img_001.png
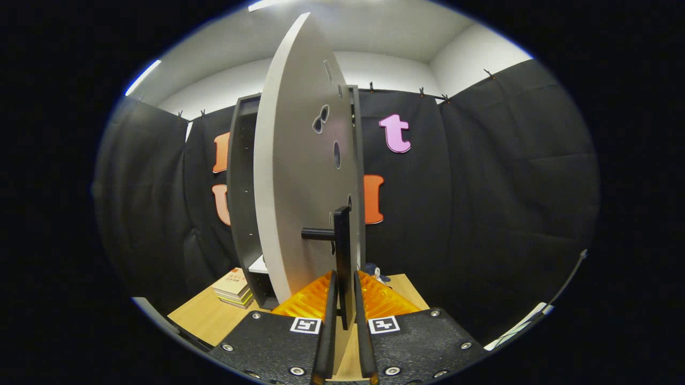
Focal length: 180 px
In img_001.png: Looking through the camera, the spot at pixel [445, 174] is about 0.88m away.
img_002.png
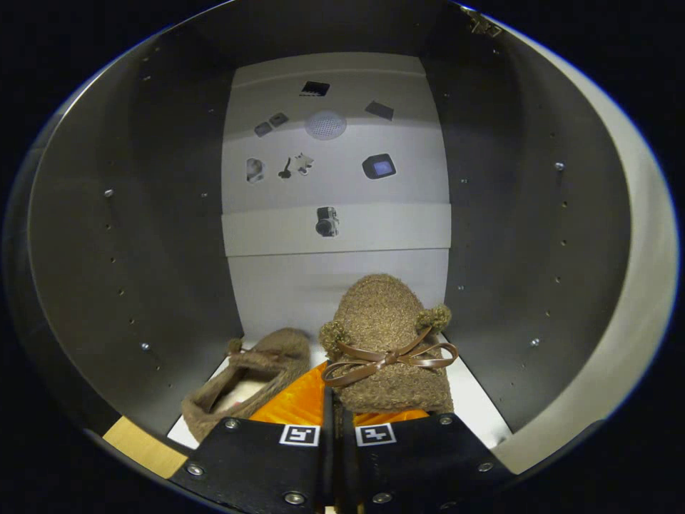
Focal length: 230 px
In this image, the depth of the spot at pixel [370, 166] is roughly 0.31m.
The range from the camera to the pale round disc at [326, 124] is 0.30m.
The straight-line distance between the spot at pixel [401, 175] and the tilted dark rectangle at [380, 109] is 0.13m.
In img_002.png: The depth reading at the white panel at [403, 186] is 0.31m.
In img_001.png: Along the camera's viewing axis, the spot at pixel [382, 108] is 0.88m out.
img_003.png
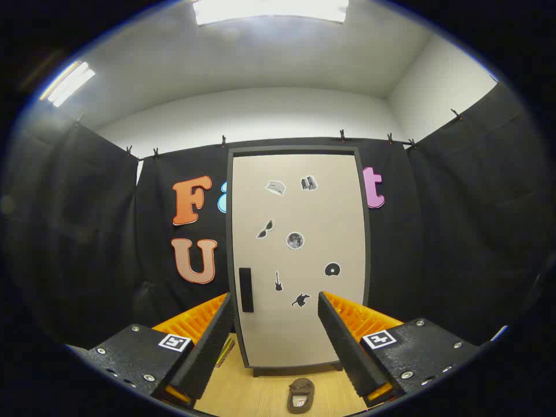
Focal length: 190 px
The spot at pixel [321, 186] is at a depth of 0.46m.
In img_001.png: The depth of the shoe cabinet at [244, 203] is 0.49m.
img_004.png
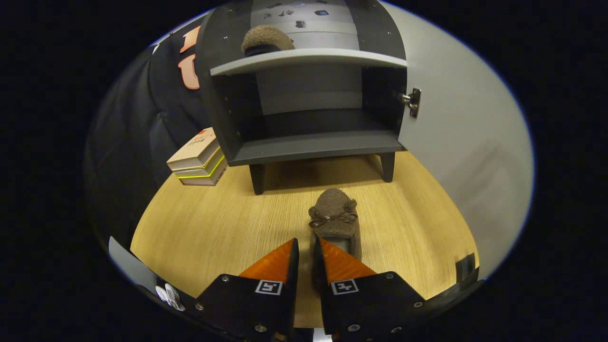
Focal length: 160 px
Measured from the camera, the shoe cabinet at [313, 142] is 0.26m away.
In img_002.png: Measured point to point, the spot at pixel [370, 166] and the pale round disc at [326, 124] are 0.10m apart.
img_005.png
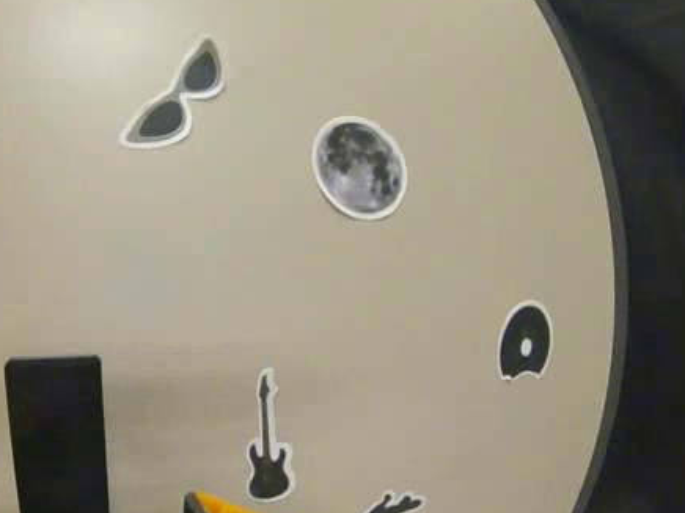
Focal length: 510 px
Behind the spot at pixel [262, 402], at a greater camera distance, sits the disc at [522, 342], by 0.06m.
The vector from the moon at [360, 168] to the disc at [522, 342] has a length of 0.12m.
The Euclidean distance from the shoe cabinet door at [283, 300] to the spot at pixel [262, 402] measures 0.04m.
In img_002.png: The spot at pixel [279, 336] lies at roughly 0.27m from the camera.
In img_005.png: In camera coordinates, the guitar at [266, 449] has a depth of 0.17m.
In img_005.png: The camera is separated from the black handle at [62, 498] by 0.14m.
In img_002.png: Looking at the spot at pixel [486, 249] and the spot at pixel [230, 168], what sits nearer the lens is the spot at pixel [486, 249].
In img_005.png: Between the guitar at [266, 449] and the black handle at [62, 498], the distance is 0.08m.
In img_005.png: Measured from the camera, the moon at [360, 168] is 0.20m away.
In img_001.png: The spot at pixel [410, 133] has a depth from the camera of 0.88m.
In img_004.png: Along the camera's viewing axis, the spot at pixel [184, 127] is 0.56m out.
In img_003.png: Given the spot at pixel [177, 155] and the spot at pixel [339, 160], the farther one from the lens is the spot at pixel [177, 155].
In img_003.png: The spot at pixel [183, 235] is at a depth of 0.96m.
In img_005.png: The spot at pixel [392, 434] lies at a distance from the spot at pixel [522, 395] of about 0.08m.
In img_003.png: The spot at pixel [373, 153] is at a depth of 1.09m.
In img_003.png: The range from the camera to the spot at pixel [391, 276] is 0.89m.
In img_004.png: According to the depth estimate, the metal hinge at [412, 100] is 0.17m from the camera.
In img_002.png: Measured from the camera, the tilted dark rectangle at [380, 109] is 0.29m away.
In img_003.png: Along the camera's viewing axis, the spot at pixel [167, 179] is 1.07m out.
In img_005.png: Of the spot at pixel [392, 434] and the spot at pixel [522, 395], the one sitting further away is the spot at pixel [522, 395].
